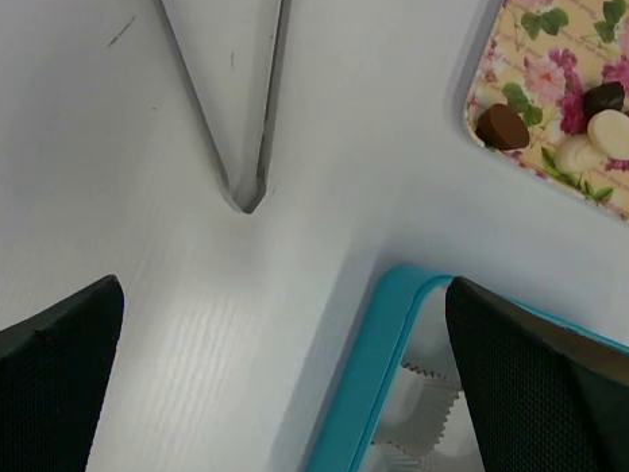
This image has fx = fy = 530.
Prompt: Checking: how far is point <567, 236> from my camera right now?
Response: roughly 38.7 cm

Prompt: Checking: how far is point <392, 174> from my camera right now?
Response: roughly 34.8 cm

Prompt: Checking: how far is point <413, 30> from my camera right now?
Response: roughly 34.7 cm

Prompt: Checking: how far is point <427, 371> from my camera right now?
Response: roughly 32.4 cm

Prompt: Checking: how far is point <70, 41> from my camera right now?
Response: roughly 29.1 cm

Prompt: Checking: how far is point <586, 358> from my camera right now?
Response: roughly 9.3 cm

